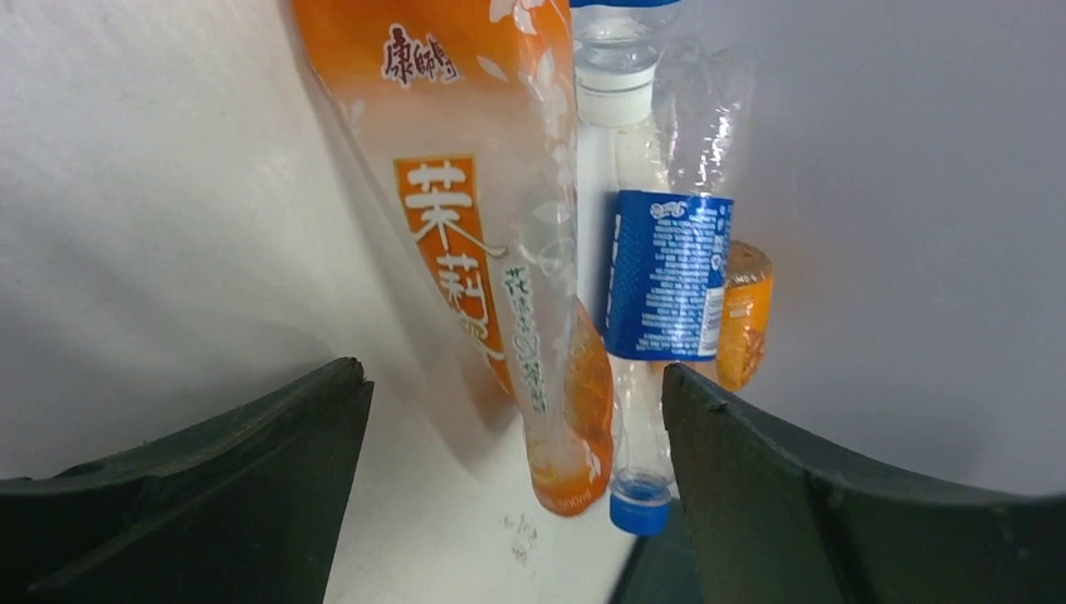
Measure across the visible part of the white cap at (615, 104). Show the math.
Real span ≈ 2.0 cm
Opposite edges: (615, 74), (616, 127)
Apparent span = sqrt((616 - 615)^2 + (127 - 74)^2) = 53 px
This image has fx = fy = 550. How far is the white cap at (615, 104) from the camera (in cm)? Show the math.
Depth = focal length * real span / apparent span = 550 * 2.0 / 53 = 20.8 cm
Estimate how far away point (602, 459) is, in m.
0.18
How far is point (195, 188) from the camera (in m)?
0.12
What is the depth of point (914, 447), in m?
0.40
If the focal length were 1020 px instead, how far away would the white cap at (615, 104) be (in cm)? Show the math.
Depth = focal length * real span / apparent span = 1020 * 2.0 / 53 = 38.5 cm
